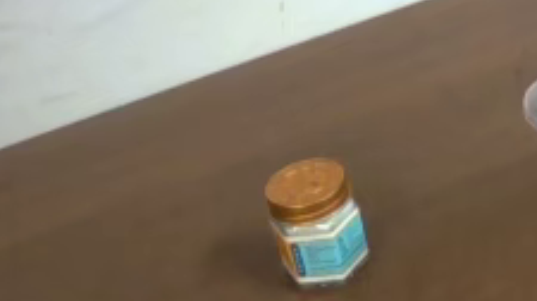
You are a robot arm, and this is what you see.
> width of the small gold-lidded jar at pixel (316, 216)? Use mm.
Approximately 41 mm.
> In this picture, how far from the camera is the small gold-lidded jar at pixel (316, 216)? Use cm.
It's about 36.1 cm away.
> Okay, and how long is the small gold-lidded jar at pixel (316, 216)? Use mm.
About 60 mm.
